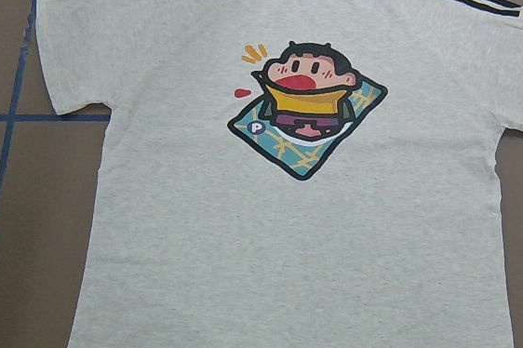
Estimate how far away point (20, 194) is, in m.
0.857
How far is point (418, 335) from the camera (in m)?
0.794
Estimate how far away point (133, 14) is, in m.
0.958
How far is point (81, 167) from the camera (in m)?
0.869
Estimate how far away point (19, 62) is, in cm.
93.0
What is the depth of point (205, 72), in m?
0.929
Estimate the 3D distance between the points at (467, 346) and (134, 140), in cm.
51.0
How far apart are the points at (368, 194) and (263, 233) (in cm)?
14.7
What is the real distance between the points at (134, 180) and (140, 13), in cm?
25.6
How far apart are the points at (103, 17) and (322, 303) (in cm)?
52.7
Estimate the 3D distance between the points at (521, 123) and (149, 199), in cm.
51.1
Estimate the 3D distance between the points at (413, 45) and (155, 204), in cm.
42.5
